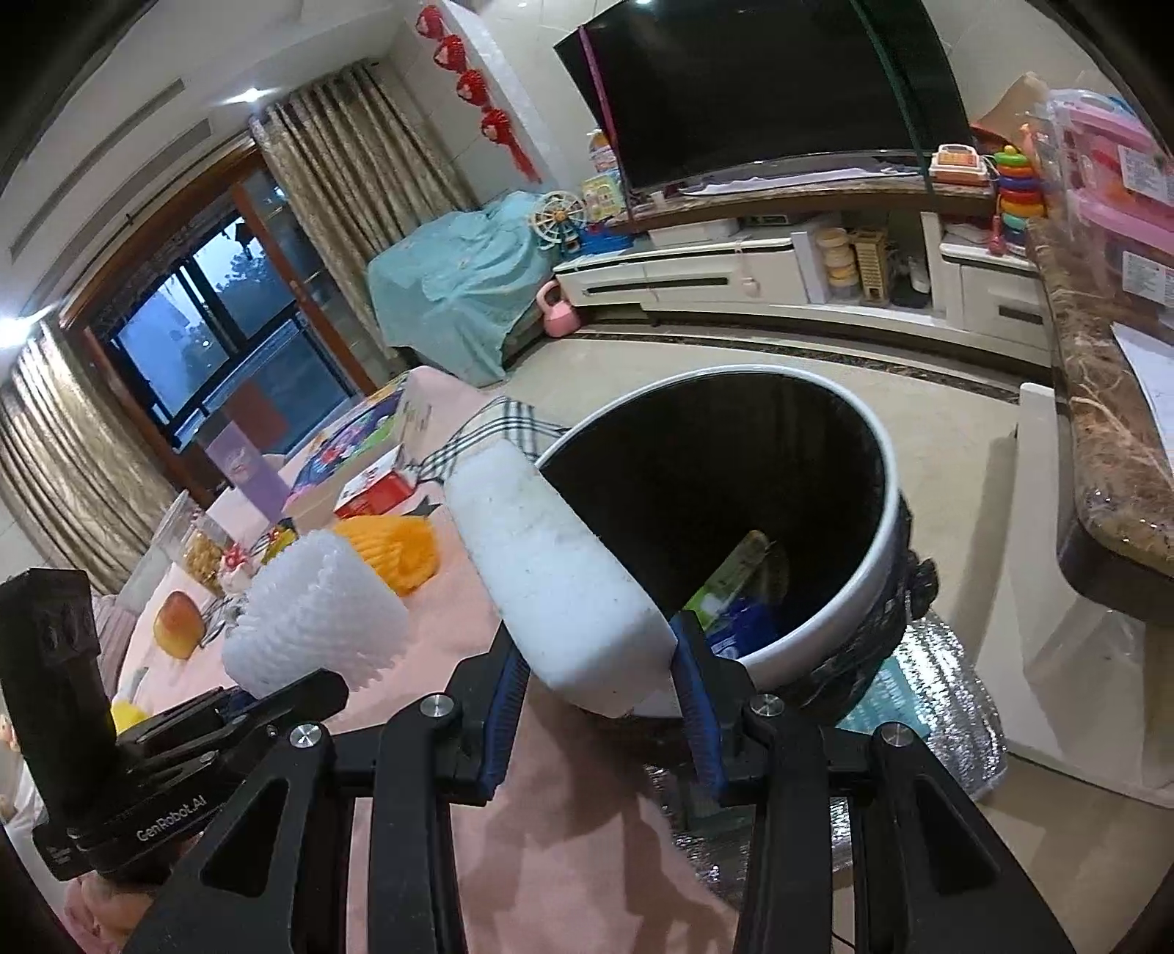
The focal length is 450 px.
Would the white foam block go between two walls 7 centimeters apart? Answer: Yes
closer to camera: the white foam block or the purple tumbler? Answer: The white foam block
